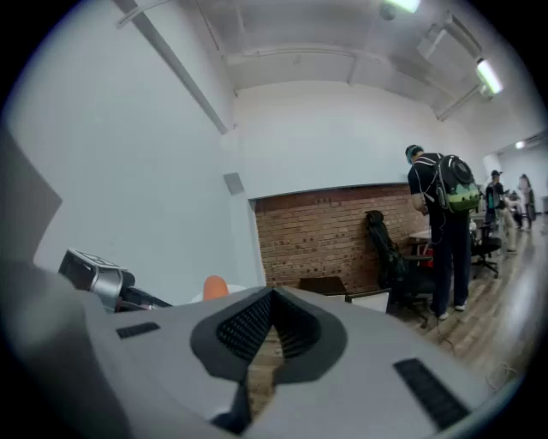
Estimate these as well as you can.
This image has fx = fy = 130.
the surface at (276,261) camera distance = 1.42 m.
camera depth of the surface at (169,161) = 0.55 m.
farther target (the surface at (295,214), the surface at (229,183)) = The surface at (295,214).
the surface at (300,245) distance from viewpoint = 1.40 m.
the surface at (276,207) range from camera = 1.44 m.
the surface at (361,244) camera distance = 1.33 m.
